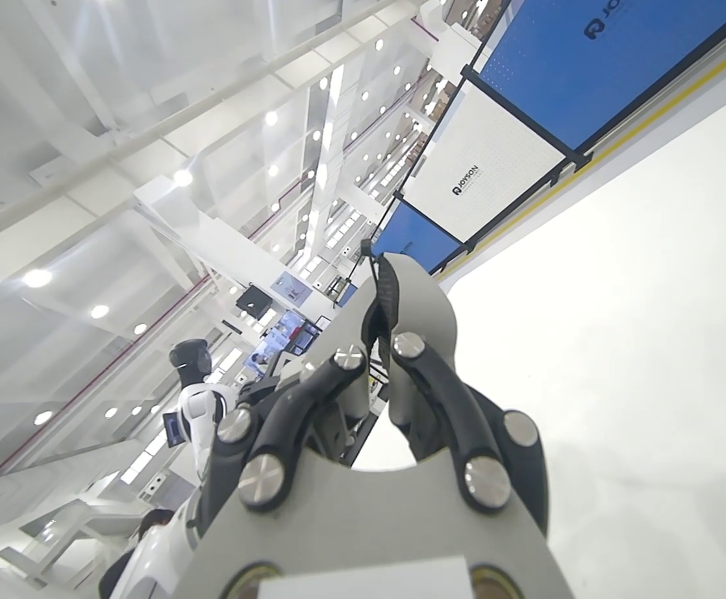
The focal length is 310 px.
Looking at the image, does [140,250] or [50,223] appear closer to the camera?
[50,223]

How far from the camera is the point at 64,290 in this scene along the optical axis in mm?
4861

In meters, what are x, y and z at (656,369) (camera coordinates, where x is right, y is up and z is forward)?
(0.202, -0.047, 0.186)

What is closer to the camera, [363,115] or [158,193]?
[158,193]

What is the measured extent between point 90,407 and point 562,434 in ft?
25.829

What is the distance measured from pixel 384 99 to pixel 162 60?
434.1 cm

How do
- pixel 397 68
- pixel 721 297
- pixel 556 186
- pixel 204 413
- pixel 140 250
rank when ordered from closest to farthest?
pixel 721 297
pixel 204 413
pixel 556 186
pixel 140 250
pixel 397 68

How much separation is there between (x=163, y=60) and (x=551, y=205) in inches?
216.08

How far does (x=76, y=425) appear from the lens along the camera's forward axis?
583.1cm

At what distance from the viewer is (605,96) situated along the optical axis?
1.629 meters

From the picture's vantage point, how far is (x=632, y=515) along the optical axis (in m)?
0.156

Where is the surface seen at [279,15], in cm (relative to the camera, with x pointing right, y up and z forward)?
(-138.2, 480.6, 471.4)

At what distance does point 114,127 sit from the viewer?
4.319 m

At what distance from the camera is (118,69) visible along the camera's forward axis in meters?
3.905

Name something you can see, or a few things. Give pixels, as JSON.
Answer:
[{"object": "thin black zip tie", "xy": [368, 253]}]

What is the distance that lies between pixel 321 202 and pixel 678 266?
6951 mm

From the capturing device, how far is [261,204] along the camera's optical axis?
672.8 cm

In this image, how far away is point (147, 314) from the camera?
6402mm
